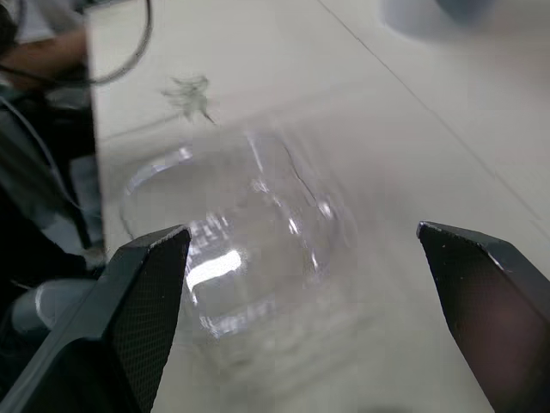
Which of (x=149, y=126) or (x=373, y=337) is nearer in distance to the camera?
(x=373, y=337)

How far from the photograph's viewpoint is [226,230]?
33.6 centimetres

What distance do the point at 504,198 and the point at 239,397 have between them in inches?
11.41

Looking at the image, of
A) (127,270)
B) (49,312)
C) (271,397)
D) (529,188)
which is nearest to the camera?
(127,270)

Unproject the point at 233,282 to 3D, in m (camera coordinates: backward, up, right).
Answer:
(-0.304, -0.066, -0.037)

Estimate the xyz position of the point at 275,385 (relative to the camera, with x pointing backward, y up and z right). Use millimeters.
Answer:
(-254, -133, 0)

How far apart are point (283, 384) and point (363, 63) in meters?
0.396

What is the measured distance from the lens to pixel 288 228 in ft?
1.072

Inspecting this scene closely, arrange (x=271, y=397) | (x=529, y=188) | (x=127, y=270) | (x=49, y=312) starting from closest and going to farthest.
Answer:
(x=127, y=270), (x=271, y=397), (x=529, y=188), (x=49, y=312)

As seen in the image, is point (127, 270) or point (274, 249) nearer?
point (127, 270)

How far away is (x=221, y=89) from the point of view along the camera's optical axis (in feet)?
1.497

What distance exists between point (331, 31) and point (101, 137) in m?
0.358

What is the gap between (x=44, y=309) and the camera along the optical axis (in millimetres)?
404

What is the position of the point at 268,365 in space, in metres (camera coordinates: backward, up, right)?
(-0.262, -0.121, -0.005)

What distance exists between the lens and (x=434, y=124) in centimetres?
37.3

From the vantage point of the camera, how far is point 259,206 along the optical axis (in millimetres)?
347

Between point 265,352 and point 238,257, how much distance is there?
8.9 cm

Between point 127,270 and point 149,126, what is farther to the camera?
point 149,126

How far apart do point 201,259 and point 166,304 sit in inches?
9.77

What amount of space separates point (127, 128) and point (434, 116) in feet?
1.244

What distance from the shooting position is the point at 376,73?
0.433 m

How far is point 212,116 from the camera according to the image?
1.403 feet

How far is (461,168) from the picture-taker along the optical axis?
0.336 meters
